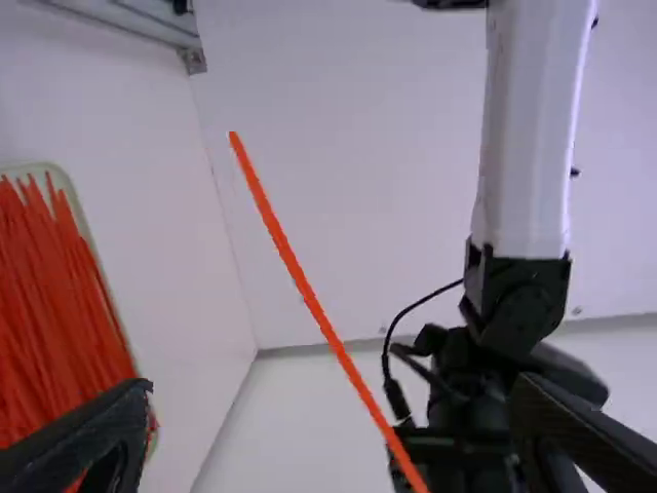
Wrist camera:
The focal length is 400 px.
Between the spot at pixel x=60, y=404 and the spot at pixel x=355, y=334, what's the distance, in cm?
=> It comes to 63.7 cm.
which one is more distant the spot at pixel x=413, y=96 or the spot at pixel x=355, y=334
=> Farther: the spot at pixel x=355, y=334
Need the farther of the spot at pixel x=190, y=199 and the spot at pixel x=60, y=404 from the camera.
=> I think the spot at pixel x=190, y=199.
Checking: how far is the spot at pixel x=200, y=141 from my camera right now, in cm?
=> Around 78.6 cm.
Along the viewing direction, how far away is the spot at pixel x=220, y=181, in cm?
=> Roughly 83.0 cm.
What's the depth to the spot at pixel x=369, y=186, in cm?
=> The camera is 80.9 cm from the spot at pixel x=369, y=186.
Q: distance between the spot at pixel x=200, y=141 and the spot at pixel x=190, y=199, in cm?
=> Straight line: 14.3 cm.
